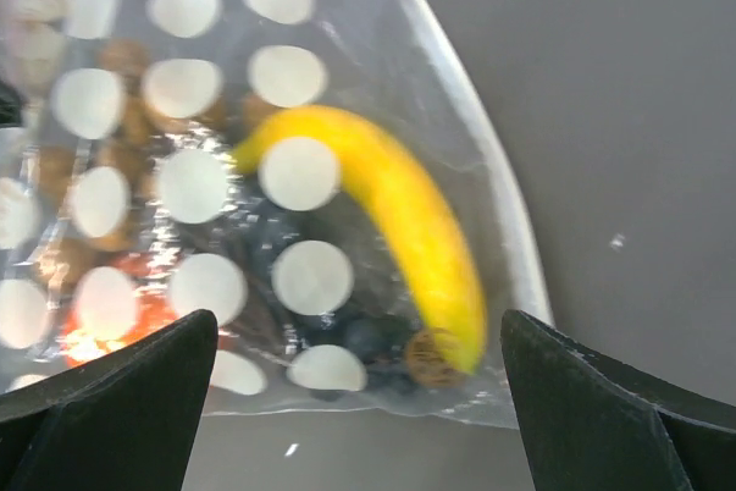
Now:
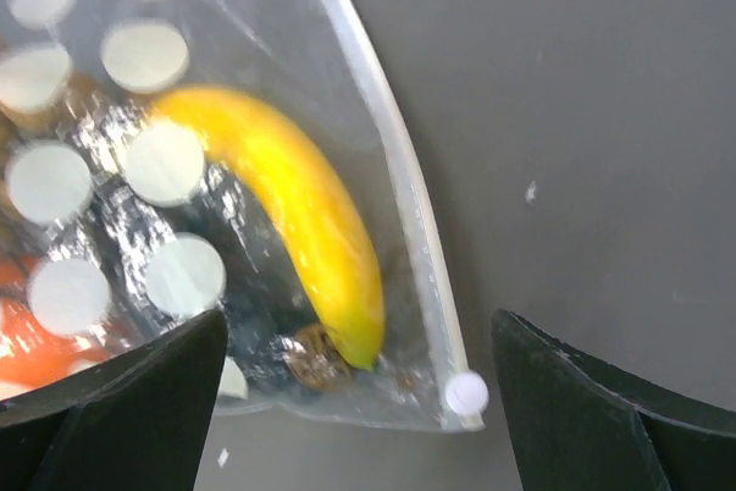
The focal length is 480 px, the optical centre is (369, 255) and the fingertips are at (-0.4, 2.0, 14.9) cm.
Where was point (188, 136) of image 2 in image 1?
[324, 151]
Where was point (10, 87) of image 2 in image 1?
[163, 94]
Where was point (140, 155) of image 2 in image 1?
[279, 165]
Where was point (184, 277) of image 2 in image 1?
[312, 279]
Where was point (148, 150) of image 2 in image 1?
[286, 161]
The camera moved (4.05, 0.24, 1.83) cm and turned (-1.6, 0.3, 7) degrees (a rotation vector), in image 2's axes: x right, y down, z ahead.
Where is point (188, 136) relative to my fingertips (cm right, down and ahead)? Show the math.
In image 1: (324, 151)
Lens distortion: small
Without the rotation = (324, 151) rotated by (1.6, -0.3, -7) degrees = (308, 143)
Shift in x = 308 - 188 = 120 px
Pixels from centre = 308 - 369 = -61 px
Depth = (focal length * move right - pixels from centre * move ahead) / shift = (480 * 4.05 - (-61) * 1.83) / 120 = (1944 - (-111.63)) / 120 = 2055.63 / 120 = 17.1 cm
Right of the camera = (x - centre x) * depth / focal length = (188 - 369) * 17.1 / 480 = -6.4 cm
Down from the camera = (y - centre y) * depth / focal length = (136 - 255) * 17.1 / 480 = -4.2 cm
Offset = (right, down, depth) - fingertips = (-6.4, -4.2, 17.1) - (-0.4, 2.0, 14.9) = (-6.0, -6.2, 2.2) cm
Would the fingertips close on that exact spot? no
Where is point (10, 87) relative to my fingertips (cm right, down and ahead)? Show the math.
In image 1: (163, 94)
Lens distortion: small
Without the rotation = (163, 94) rotated by (1.6, -0.3, -7) degrees = (139, 105)
Shift in x = 139 - 10 = 129 px
Pixels from centre = 139 - 369 = -230 px
Depth = (focal length * move right - pixels from centre * move ahead) / shift = (480 * 4.05 - (-230) * 1.83) / 129 = (1944 - (-420.9)) / 129 = 2364.9 / 129 = 18.3 cm
Right of the camera ~ -13.9 cm
Down from the camera ~ -6.5 cm
Offset = (right, down, depth) - fingertips = (-13.9, -6.5, 18.3) - (-0.4, 2.0, 14.9) = (-13.5, -8.5, 3.4) cm
Would the fingertips close on that exact spot? no
